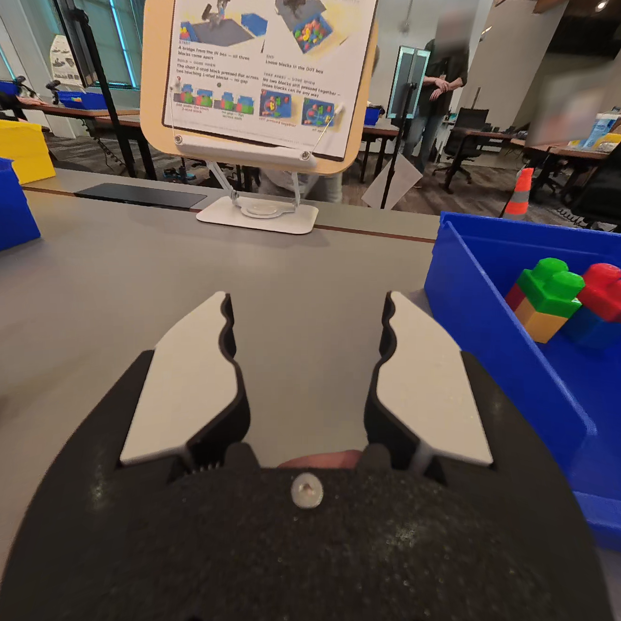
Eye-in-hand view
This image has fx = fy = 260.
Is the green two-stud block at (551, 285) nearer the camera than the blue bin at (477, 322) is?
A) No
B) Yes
A)
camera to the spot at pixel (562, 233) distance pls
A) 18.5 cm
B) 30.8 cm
B)
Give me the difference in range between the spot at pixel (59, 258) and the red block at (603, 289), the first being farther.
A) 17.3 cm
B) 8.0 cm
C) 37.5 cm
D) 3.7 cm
B)
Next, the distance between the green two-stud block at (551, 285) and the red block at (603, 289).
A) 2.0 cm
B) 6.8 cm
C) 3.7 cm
B)
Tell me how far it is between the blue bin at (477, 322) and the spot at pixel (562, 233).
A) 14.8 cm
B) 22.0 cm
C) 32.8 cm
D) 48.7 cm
B)
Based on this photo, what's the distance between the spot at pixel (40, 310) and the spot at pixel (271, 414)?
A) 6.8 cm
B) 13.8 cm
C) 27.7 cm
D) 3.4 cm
C)
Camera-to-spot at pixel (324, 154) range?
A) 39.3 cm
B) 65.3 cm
A)
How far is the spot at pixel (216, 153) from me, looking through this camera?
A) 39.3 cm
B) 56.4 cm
A)
